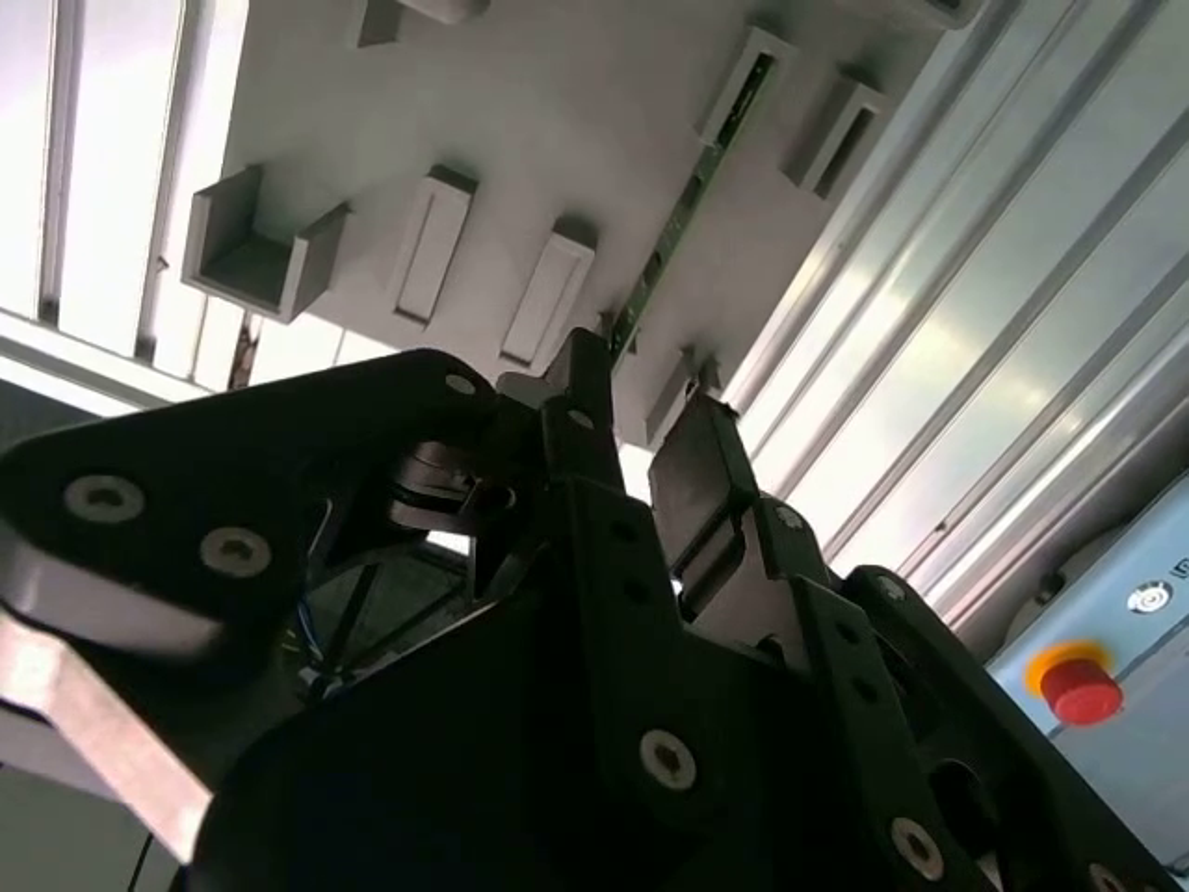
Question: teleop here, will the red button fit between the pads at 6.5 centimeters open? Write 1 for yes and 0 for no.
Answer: 1

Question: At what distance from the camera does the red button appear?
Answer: About 31.4 centimeters.

